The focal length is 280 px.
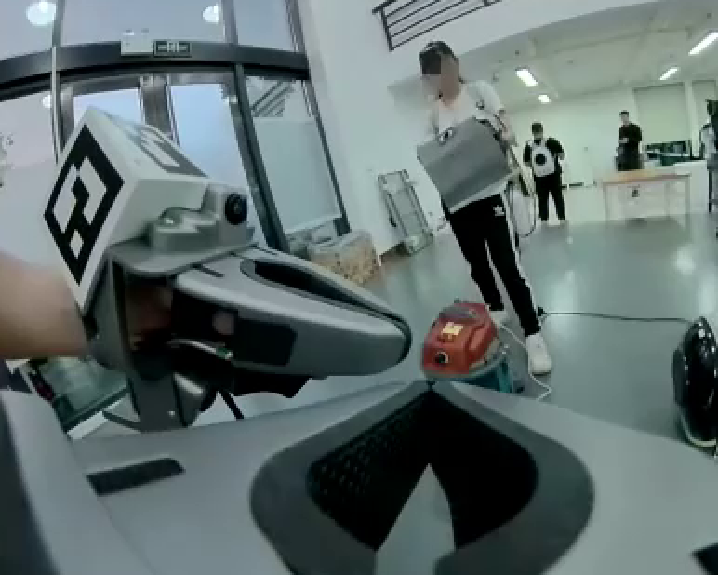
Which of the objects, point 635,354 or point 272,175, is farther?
point 272,175

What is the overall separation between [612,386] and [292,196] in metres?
3.195

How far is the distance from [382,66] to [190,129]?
2817 millimetres

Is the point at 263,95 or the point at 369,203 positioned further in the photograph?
the point at 369,203

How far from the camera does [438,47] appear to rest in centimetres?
96.8

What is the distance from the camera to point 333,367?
127 mm

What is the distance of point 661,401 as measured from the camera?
639 millimetres

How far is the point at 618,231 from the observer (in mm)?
2059

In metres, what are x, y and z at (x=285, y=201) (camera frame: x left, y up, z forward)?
(0.823, 0.909, 3.035)

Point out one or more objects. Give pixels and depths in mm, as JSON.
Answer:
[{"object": "vacuum cleaner", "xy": [460, 335], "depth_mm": 870}]

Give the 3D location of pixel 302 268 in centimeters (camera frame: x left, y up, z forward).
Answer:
(3.5, 1.1, 17.8)

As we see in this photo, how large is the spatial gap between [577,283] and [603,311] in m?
0.432

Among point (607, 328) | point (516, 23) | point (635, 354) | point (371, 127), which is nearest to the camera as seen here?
point (635, 354)

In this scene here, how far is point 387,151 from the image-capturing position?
3610 millimetres

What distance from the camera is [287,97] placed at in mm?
2884

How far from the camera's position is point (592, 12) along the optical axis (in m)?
1.400

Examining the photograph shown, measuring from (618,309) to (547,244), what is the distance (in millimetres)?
1515

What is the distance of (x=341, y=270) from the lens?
2950mm
